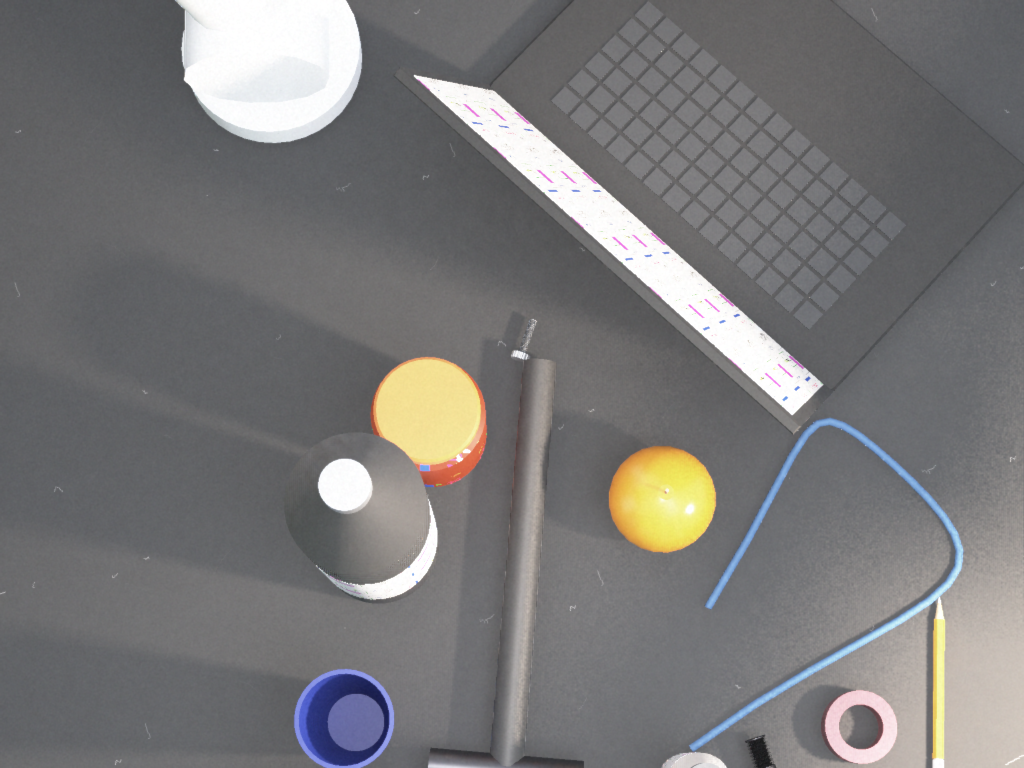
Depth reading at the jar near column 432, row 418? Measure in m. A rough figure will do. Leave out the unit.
1.3
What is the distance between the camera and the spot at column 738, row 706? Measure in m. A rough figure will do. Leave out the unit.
1.4
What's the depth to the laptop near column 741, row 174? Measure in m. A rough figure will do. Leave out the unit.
1.4
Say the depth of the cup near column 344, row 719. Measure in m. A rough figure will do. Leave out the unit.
1.4
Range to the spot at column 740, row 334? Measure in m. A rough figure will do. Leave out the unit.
1.3
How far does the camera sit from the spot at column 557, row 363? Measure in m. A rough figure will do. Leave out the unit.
1.4
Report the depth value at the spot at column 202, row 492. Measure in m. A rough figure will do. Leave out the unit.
1.4
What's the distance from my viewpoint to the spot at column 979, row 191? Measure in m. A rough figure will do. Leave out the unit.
1.4
